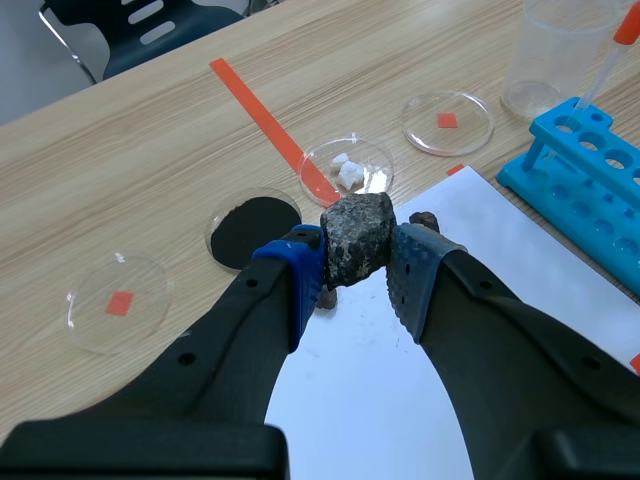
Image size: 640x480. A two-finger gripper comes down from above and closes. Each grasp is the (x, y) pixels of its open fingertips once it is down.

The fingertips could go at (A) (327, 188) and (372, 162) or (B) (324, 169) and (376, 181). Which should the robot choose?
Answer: A

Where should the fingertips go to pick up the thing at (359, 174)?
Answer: [[330, 182], [372, 175]]

